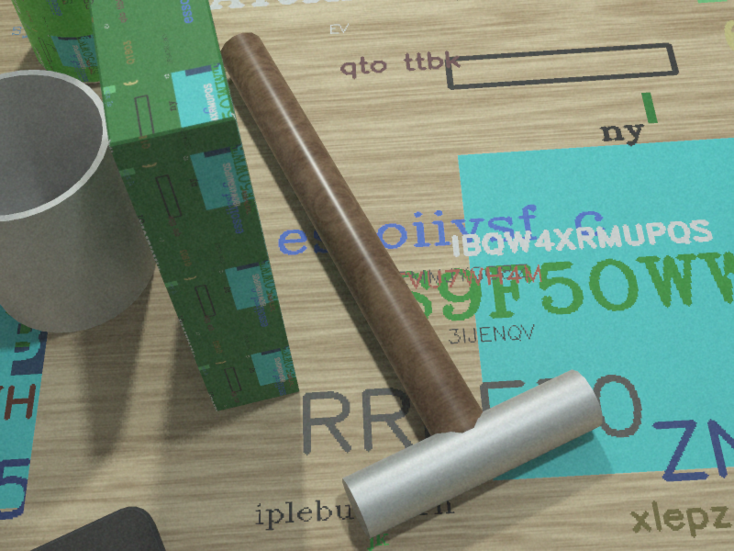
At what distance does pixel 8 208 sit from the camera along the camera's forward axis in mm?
526

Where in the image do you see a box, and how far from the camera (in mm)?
(193, 190), 345 mm

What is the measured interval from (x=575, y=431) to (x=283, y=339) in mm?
129

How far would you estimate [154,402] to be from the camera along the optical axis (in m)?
0.483

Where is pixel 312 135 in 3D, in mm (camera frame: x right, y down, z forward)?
(-27, -70, 532)

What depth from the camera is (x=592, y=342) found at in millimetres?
489

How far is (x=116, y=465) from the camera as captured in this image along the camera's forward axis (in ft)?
1.536

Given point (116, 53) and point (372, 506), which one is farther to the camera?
point (372, 506)

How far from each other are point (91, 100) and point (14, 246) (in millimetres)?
72

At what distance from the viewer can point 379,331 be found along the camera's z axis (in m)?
0.475

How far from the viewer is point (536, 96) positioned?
0.568 metres

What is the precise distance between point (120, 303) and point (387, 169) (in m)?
0.151

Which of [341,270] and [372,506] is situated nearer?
[372,506]

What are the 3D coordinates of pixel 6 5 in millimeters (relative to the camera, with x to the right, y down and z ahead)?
(-212, -159, 626)

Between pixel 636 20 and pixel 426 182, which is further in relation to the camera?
pixel 636 20

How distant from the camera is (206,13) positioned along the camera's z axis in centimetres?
34.6

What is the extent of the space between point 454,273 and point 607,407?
0.097 metres

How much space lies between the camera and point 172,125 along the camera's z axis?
1.054 ft
